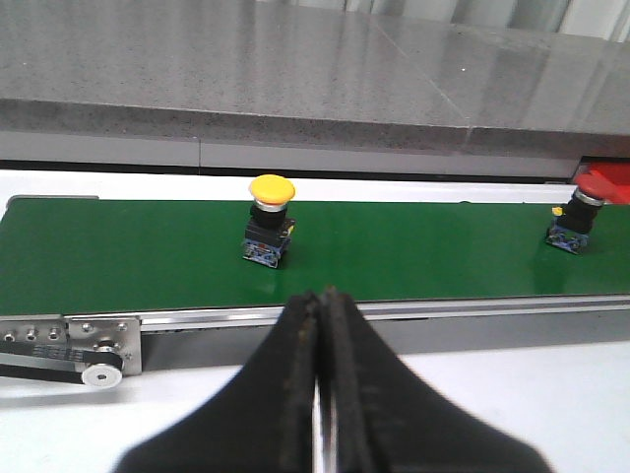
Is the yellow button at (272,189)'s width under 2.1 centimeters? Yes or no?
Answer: No.
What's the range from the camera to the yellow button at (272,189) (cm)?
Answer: 39.4 centimeters.
